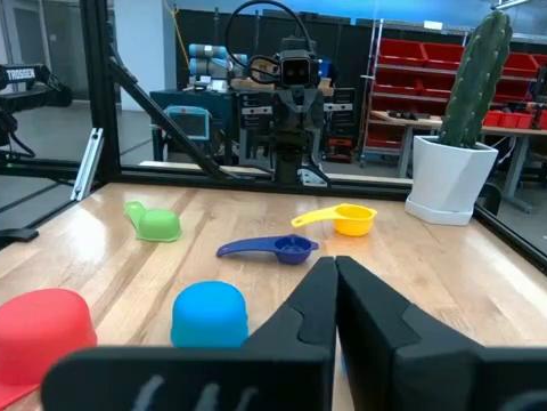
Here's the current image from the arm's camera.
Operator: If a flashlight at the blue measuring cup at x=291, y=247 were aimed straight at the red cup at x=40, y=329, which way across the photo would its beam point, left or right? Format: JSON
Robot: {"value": "left"}
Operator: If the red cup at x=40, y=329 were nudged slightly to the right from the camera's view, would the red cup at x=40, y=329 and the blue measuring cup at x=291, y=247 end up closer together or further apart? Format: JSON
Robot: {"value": "closer together"}
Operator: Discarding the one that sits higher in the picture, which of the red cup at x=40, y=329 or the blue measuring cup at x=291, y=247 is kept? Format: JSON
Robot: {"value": "the red cup"}
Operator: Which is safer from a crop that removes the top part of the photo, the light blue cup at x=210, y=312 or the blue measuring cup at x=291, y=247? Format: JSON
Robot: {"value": "the light blue cup"}
